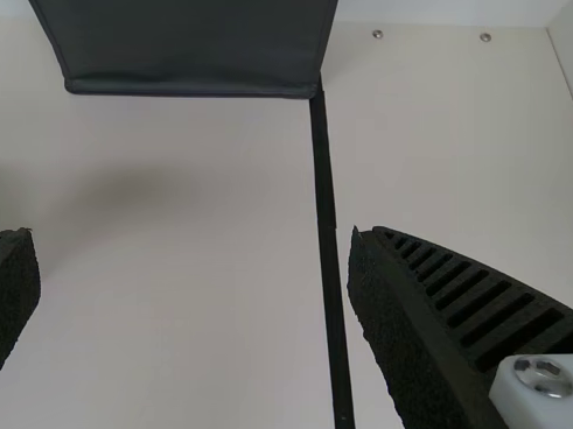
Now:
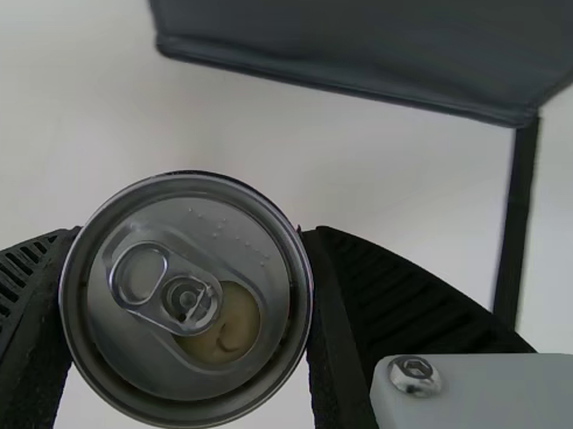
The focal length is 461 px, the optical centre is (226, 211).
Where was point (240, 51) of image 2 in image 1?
[123, 81]
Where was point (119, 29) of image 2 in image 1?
[38, 83]
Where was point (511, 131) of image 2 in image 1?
[306, 101]
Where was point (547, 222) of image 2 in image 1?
[340, 148]
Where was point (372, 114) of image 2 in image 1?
[218, 106]
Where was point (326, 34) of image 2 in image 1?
[172, 56]
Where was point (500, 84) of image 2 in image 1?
[285, 70]
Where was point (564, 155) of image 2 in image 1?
[341, 109]
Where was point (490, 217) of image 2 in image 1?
[304, 152]
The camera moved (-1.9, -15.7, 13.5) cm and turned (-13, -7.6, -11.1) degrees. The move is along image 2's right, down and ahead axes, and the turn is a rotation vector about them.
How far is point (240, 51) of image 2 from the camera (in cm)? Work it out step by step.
Same point in image 1: (123, 81)
Lens distortion: small
Corrected for the turn = (123, 81) rotated by (13, 7.6, 11.1) degrees = (218, -51)
Disparity in y = -51 - 51 = -102 px
Pixels from centre = -51 - 211 = -262 px
Depth = (focal length * move down - pixels from centre * move ahead) / disparity = (461 * (-15.7) - (-262) * 13.5) / (-102) = (-7237.7 - (-3537)) / (-102) = -3700.7 / (-102) = 36.3 cm
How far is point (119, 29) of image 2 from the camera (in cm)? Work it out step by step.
Same point in image 1: (38, 83)
Lens distortion: small
Corrected for the turn = (38, 83) rotated by (13, 7.6, 11.1) degrees = (130, -62)
Disparity in y = -62 - 29 = -91 px
Pixels from centre = -62 - 211 = -273 px
Depth = (focal length * move down - pixels from centre * move ahead) / disparity = (461 * (-15.7) - (-273) * 13.5) / (-91) = (-7237.7 - (-3685.5)) / (-91) = -3552.2 / (-91) = 39.0 cm
